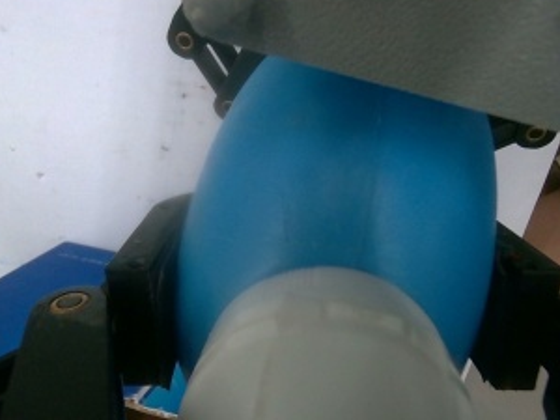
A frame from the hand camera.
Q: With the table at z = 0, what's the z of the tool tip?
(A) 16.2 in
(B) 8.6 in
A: (B) 8.6 in
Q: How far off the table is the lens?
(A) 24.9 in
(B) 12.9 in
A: (B) 12.9 in
